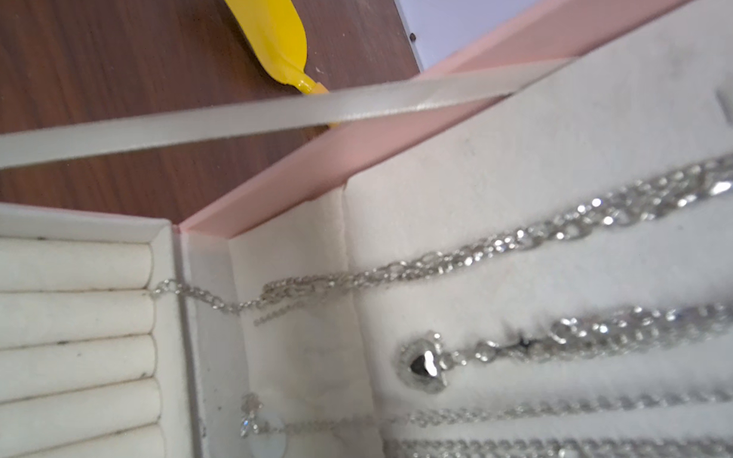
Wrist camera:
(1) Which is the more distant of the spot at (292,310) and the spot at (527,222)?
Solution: The spot at (292,310).
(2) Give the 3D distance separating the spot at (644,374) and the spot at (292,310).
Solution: Estimated: 86 mm.
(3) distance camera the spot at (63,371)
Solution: 101 mm from the camera.
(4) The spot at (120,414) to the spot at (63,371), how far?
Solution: ~20 mm
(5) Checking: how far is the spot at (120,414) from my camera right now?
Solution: It's about 109 mm away.
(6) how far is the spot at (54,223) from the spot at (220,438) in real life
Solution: ~78 mm
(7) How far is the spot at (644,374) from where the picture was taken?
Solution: That's 82 mm.
